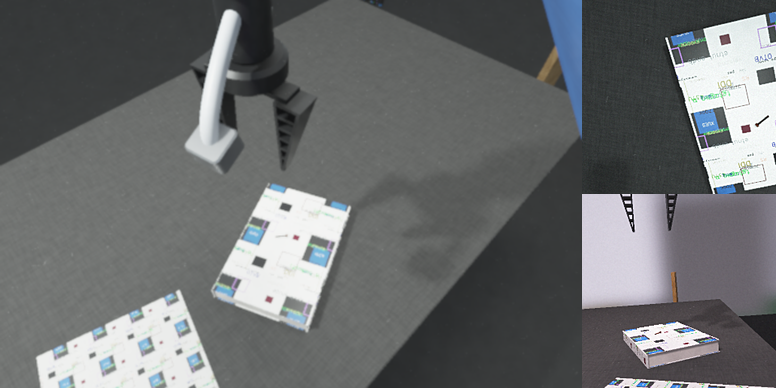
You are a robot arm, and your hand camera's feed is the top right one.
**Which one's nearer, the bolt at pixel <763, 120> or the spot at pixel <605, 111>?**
the bolt at pixel <763, 120>

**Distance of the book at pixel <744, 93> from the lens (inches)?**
12.6 inches

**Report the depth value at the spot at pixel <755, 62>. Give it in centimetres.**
30.6 centimetres

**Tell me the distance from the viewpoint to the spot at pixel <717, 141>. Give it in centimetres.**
34.4 centimetres

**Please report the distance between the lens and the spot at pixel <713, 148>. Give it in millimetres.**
348 millimetres

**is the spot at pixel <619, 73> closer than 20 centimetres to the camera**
no

